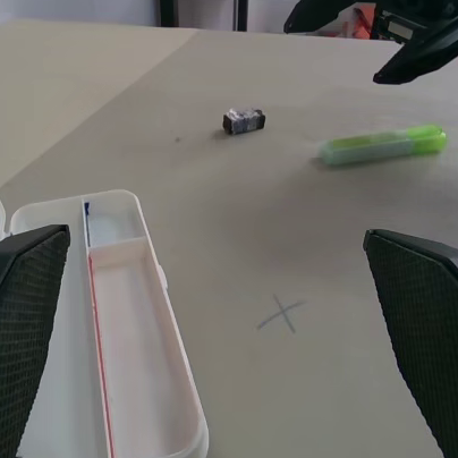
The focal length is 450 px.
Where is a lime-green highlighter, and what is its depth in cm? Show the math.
Location: (384, 144)
Opposite edges: (318, 155), (445, 137)
Size in the image = sqrt((445 - 318)**2 + (155 - 137)**2) = 128 px
True size ~ 11.2 cm
Depth = focal length * true size / size in the image = 450 * 11.2 / 128 = 39.4 cm
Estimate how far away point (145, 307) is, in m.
0.241
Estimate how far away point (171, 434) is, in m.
0.184
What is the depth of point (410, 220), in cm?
29.6
